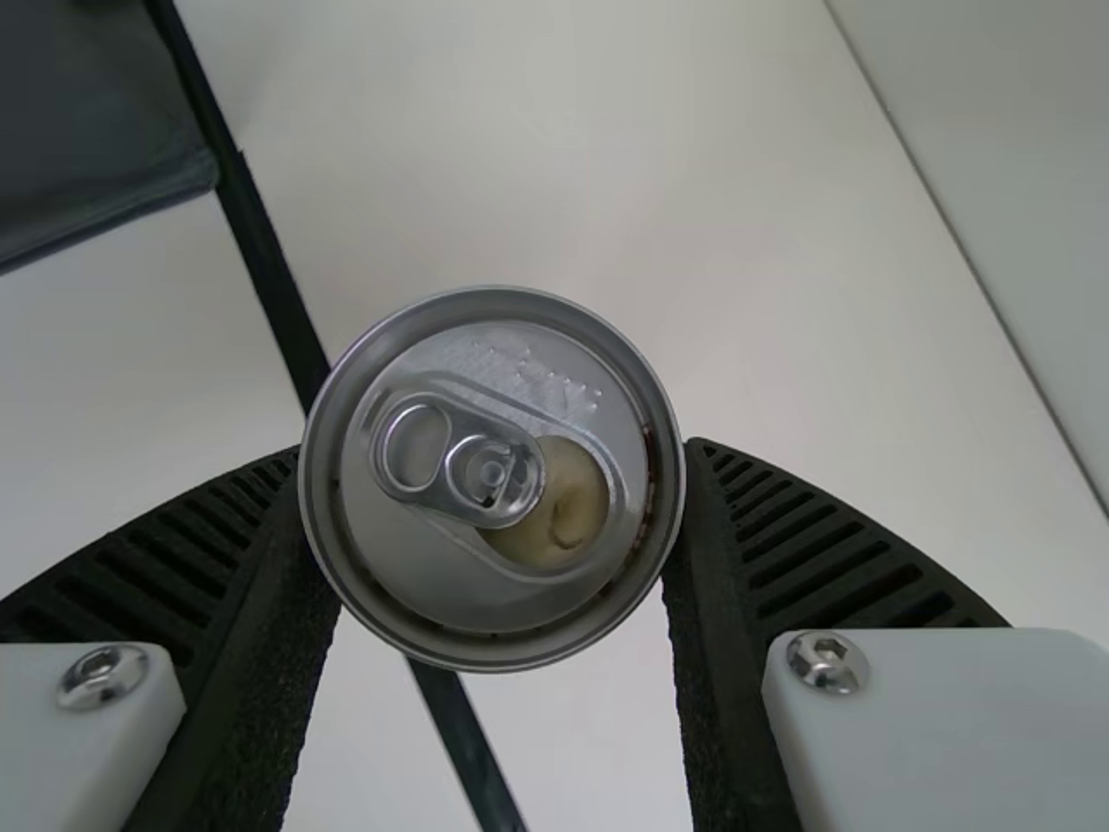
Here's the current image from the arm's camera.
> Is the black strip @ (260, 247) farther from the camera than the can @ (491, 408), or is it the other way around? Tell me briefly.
The black strip sits farther back.
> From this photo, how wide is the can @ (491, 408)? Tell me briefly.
5.5 centimeters, roughly.
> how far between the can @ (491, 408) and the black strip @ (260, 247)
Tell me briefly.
Just about 26.8 centimeters.
